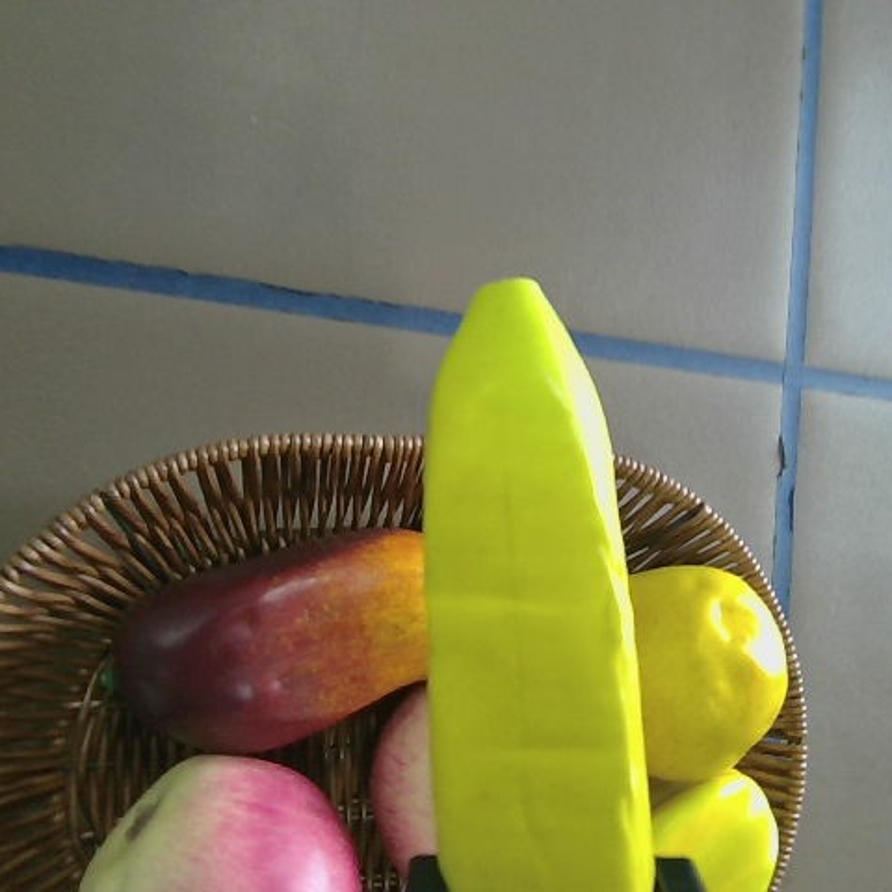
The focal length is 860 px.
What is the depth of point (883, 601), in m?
0.413
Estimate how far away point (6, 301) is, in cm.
29.7
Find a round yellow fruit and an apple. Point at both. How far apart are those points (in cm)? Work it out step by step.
Round yellow fruit: at (707, 636), depth ≈ 29.0 cm
Apple: at (223, 822), depth ≈ 24.1 cm
Gap across the image ≈ 15.5 cm
Depth gap = 29.0 - 24.1 = 4.9 cm
Total distance = √(gap across the image² + depth gap²) = √(15.5² + 4.9²) = 16.3 cm
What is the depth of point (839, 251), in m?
0.412
